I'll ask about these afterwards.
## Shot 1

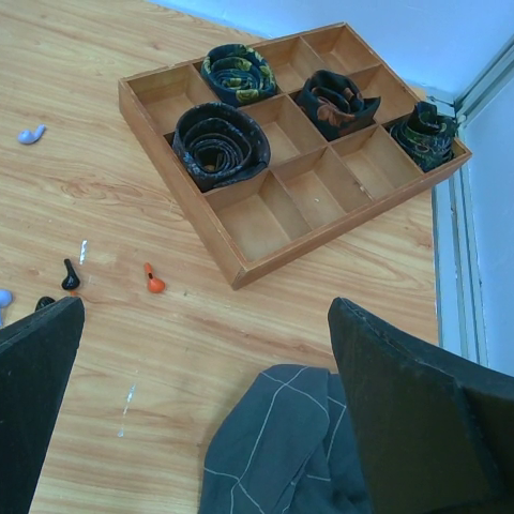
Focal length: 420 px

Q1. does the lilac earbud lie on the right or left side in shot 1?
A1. left

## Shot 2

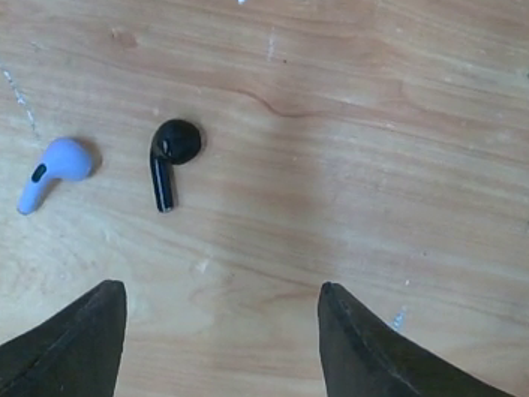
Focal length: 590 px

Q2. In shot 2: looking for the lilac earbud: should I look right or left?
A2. left

